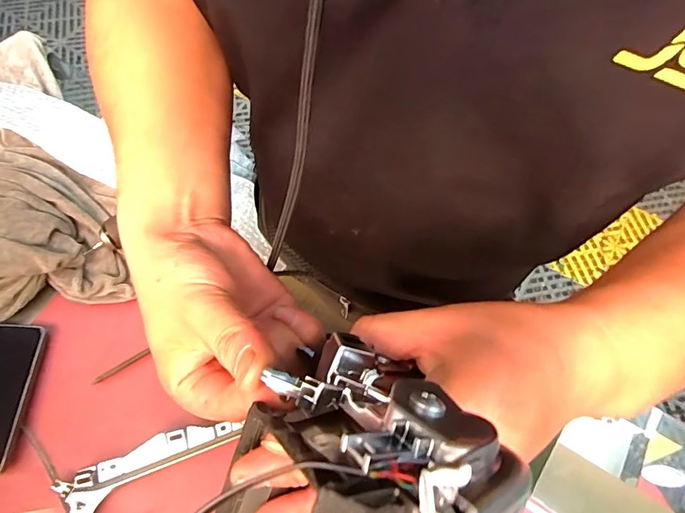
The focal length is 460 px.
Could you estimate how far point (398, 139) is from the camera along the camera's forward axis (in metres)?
0.25

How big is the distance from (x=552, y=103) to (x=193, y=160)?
0.659ft

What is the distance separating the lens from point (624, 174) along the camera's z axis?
22.2 centimetres

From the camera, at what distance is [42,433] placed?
484 mm

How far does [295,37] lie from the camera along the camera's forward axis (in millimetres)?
230

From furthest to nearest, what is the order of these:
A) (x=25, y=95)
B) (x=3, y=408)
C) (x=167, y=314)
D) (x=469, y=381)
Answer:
1. (x=25, y=95)
2. (x=3, y=408)
3. (x=167, y=314)
4. (x=469, y=381)

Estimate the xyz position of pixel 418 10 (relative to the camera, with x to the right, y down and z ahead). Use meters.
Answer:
(0.030, -0.099, 0.188)

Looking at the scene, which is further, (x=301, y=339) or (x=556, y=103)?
(x=301, y=339)

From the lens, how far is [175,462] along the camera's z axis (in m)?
0.48

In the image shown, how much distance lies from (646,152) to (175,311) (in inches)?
8.77

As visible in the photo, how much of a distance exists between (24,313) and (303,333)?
1.557ft

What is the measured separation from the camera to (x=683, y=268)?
24.3 centimetres

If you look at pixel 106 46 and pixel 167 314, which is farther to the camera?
pixel 106 46

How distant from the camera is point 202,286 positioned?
22.1 centimetres

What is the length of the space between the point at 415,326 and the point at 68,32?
2.24 meters

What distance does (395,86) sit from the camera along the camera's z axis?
0.721ft

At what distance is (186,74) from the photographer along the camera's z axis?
0.979 ft

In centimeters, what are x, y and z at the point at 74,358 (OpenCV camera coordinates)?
(-32.8, 12.5, 52.6)

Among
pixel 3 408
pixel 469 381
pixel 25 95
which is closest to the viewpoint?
pixel 469 381

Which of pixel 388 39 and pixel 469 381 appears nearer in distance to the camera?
pixel 469 381

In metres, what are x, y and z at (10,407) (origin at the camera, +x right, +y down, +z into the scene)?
(-0.370, 0.169, 0.474)

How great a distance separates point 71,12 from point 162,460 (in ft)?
7.21

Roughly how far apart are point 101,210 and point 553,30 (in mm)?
580
